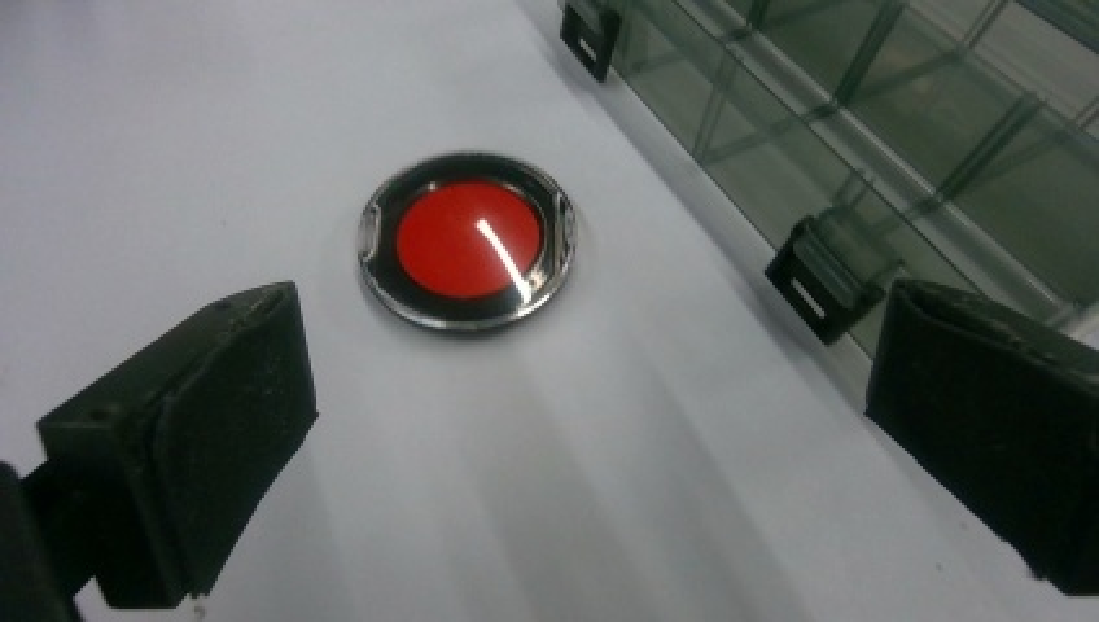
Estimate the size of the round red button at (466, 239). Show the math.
Actual size ~ 4.0 cm
Edges: (397, 239), (540, 239)
Size in the image = 540 - 397 = 143 px
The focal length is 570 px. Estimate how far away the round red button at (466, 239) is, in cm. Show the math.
Distance = focal length * actual size / size in the image = 570 * 4.0 / 143 = 15.9 cm
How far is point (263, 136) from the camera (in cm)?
18.6
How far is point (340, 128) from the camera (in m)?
0.19
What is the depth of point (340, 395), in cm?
14.2
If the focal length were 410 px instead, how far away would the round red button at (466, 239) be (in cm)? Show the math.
Distance = focal length * actual size / size in the image = 410 * 4.0 / 143 = 11.5 cm
